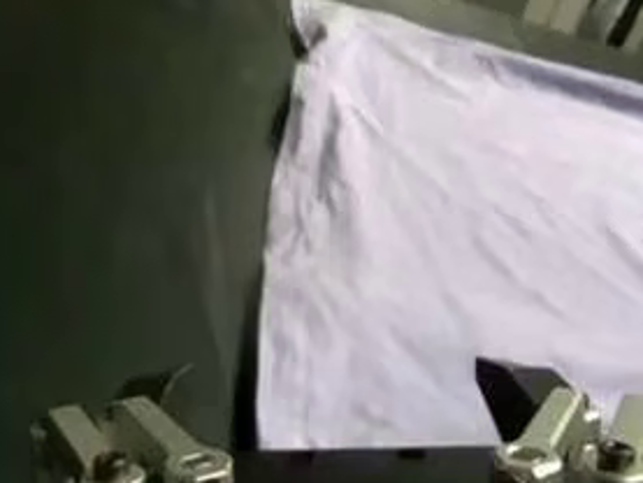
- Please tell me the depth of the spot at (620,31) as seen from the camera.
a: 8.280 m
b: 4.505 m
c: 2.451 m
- c
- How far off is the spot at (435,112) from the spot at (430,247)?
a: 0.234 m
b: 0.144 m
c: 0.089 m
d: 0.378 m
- b
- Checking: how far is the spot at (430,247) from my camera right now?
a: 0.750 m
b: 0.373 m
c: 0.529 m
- b
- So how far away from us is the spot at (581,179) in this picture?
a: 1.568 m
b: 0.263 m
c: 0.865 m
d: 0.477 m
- d
